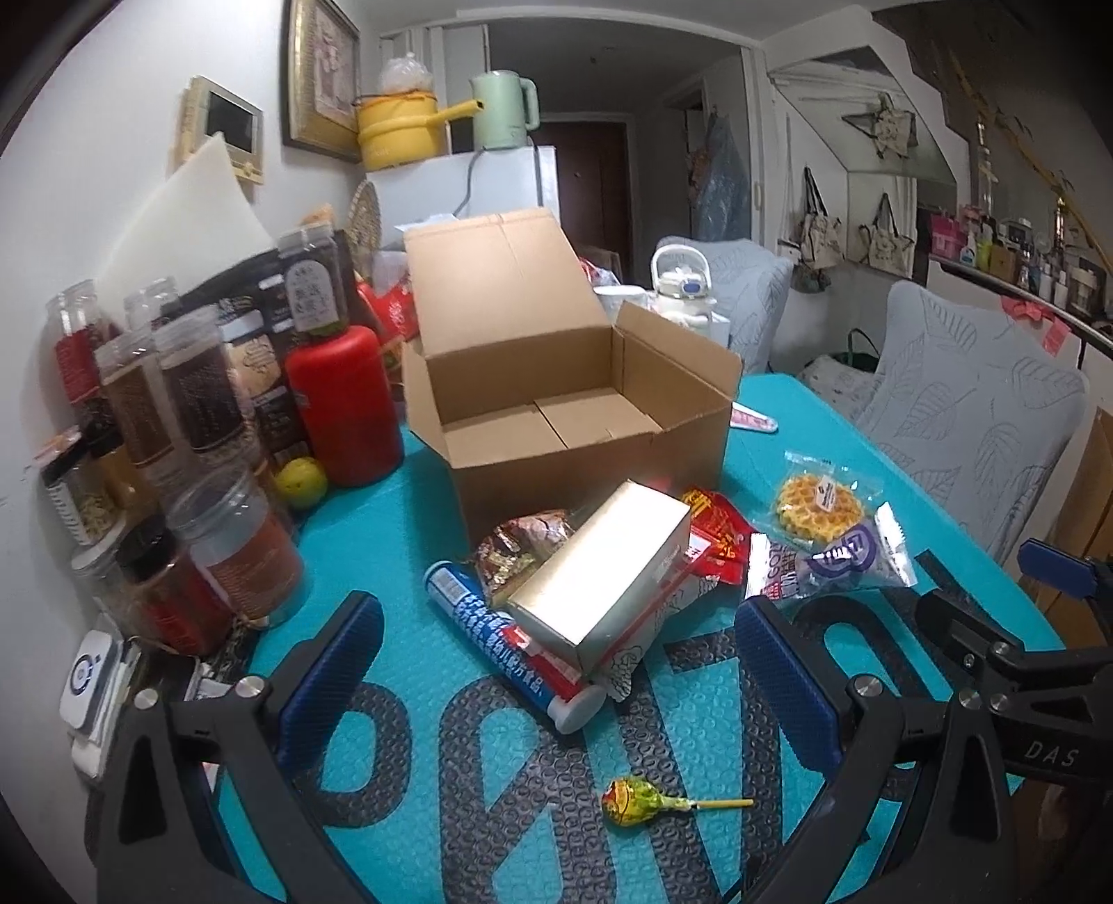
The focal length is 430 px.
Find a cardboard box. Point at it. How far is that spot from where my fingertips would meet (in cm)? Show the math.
Where the fingertips would meet: at (553, 582), depth ≈ 13.1 cm
Cardboard box: at (597, 585), depth ≈ 19.5 cm
Ahead = object depth - fingertip depth = 19.5 - 13.1 = 6.4 cm
Right of the fingertips ≈ 2.0 cm
Down from the fingertips ≈ 1.9 cm
Total distance = sqrt(ahead^2 + right^2 + down^2) = sqrt(6.4^2 + 2.0^2 + 1.9^2) = 7.0 cm
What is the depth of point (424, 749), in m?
0.195
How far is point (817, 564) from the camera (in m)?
0.228
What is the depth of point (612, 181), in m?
3.196
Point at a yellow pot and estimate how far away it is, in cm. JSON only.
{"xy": [400, 126], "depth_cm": 75.2}
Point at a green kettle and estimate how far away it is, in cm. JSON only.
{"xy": [508, 114], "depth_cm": 81.8}
